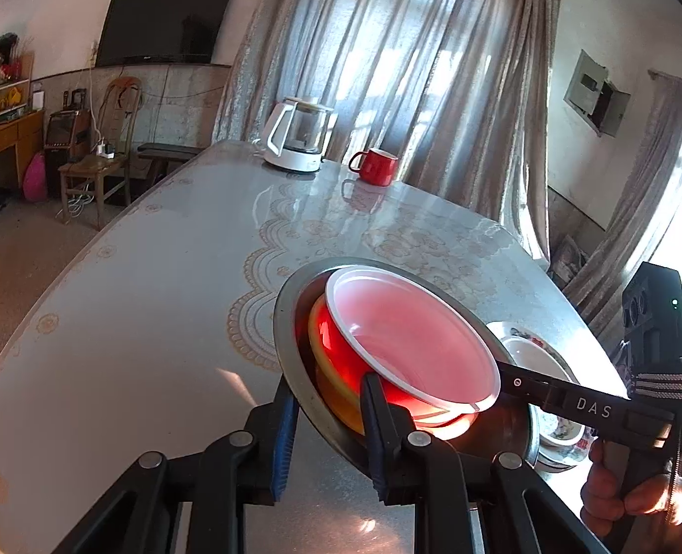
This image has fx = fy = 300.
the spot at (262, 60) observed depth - 144.8 centimeters
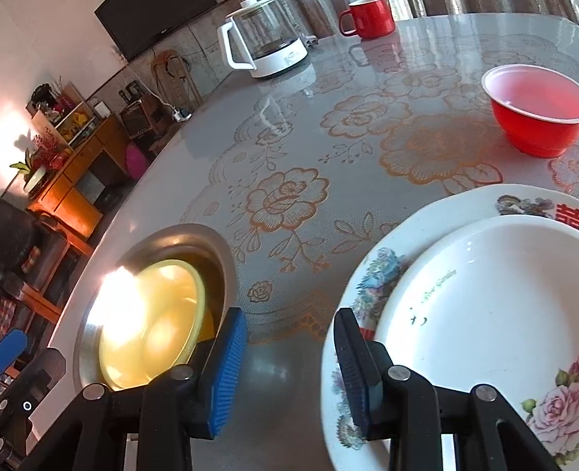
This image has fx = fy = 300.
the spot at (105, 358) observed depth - 19.6 centimeters
